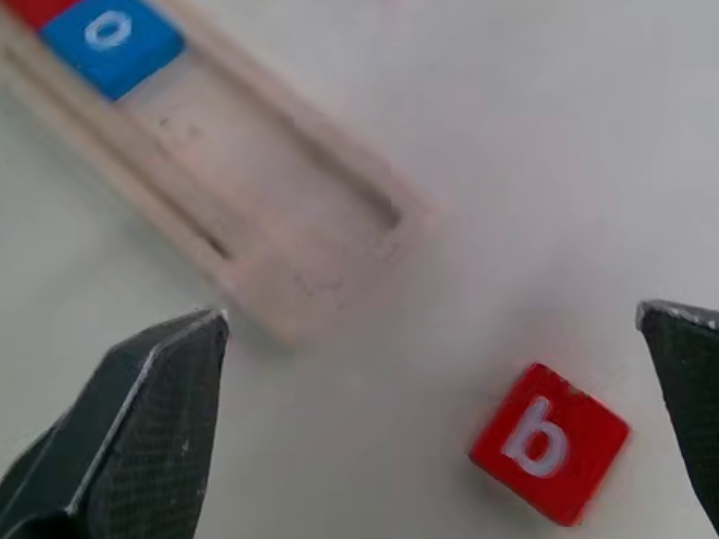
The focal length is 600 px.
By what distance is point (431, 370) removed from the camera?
15.4cm

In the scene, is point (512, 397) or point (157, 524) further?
point (512, 397)

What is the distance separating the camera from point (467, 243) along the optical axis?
0.171 metres

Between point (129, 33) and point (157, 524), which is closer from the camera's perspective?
point (157, 524)

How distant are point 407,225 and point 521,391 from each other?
0.057 meters

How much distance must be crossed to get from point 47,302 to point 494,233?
127mm

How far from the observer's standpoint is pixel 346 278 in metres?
0.165

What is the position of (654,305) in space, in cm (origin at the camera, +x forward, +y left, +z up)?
(9.6, -4.9, -0.6)

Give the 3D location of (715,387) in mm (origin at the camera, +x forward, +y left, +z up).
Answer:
(77, -48, -16)

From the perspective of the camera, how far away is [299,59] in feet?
0.658

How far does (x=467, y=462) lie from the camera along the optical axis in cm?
14.0

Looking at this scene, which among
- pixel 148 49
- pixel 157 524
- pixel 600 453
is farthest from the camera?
pixel 148 49

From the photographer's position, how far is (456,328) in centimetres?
15.9

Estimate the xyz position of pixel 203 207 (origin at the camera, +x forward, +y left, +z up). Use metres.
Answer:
(0.172, 0.044, 0.018)

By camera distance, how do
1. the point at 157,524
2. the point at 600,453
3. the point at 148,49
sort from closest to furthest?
the point at 157,524 → the point at 600,453 → the point at 148,49

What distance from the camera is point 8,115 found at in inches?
7.39

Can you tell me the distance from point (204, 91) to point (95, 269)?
0.064 metres

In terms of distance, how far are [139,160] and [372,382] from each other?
9.4 cm

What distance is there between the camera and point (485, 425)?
14.5 centimetres

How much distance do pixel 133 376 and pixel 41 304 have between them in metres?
0.113

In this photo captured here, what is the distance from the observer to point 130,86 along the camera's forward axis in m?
0.189

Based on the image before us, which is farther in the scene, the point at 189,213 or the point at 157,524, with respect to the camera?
the point at 189,213

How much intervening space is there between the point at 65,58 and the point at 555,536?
0.633 feet
